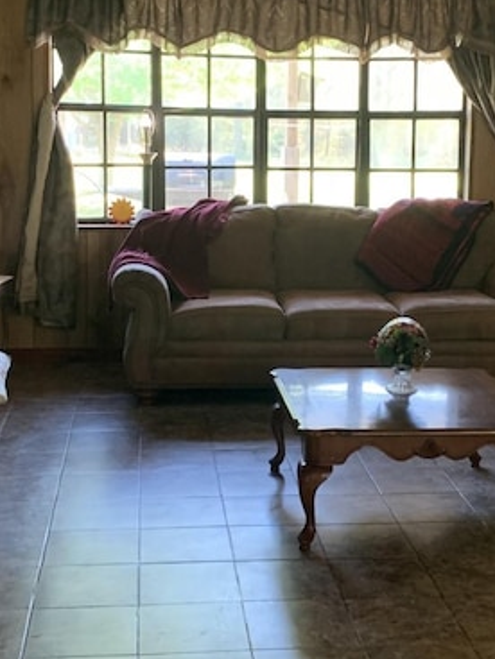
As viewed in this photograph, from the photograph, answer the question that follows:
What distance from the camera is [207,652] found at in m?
3.09

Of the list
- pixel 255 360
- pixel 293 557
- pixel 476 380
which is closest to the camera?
pixel 293 557

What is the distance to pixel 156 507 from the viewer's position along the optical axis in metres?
4.14

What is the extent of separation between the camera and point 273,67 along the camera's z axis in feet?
20.7

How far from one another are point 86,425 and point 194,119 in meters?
2.04

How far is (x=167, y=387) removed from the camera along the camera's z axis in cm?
547

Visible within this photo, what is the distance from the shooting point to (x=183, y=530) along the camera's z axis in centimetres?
392

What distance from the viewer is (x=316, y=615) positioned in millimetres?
3318

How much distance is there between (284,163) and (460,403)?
2.71 m

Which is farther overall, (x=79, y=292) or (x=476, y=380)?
(x=79, y=292)

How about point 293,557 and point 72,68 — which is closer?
point 293,557

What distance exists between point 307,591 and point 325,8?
3.70m

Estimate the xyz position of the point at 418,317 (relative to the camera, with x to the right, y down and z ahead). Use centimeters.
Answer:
(84, -6, 549)

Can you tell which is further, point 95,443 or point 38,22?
point 38,22

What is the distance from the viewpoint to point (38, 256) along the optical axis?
6183 millimetres

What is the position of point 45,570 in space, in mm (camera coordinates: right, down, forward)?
(-630, 752, 3618)

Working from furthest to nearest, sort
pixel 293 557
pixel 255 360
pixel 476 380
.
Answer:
1. pixel 255 360
2. pixel 476 380
3. pixel 293 557

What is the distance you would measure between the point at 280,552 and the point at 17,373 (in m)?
2.76

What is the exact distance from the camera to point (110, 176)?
632cm

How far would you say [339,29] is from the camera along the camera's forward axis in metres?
6.13

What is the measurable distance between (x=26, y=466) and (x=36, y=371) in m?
1.57

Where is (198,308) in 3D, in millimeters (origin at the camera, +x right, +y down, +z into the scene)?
(-236, -103, 5417)

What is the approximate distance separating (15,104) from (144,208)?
2.97 feet
